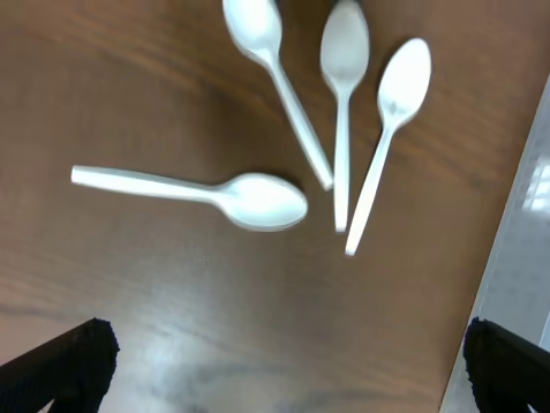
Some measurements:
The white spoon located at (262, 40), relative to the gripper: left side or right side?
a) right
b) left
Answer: b
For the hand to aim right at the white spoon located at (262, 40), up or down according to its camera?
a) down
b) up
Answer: b
